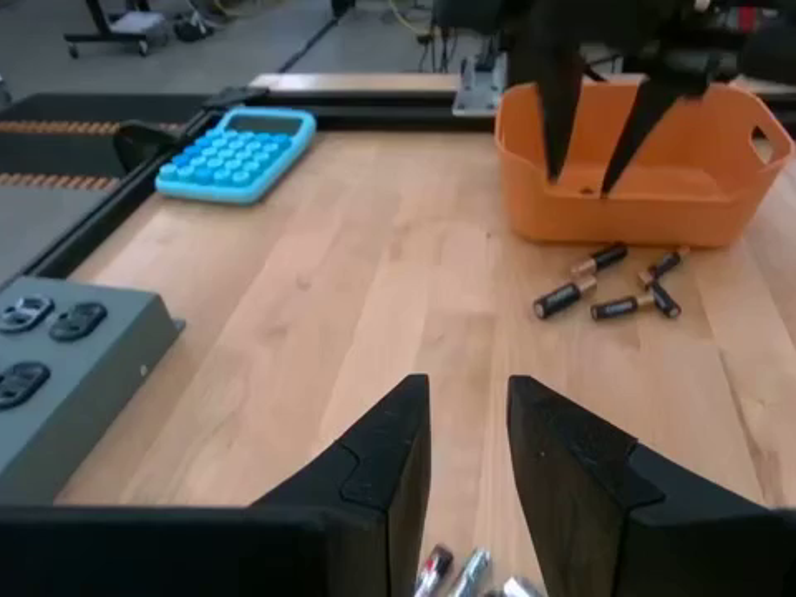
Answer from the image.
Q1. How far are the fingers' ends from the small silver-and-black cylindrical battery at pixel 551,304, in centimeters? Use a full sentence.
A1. The small silver-and-black cylindrical battery at pixel 551,304 is located 26.2 centimeters from the end effector's fingertips.

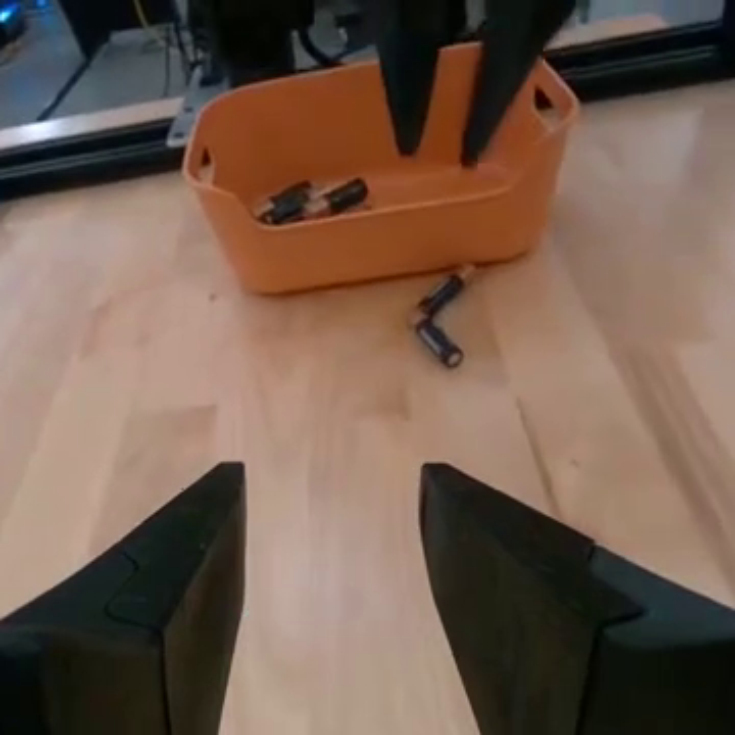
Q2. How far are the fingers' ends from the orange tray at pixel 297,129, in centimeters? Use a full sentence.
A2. The orange tray is located 36.5 centimeters from the end effector's fingertips.

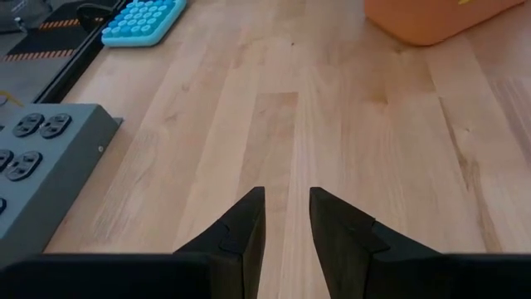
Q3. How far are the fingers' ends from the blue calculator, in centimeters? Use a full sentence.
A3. The blue calculator is located 42.5 centimeters from the end effector's fingertips.

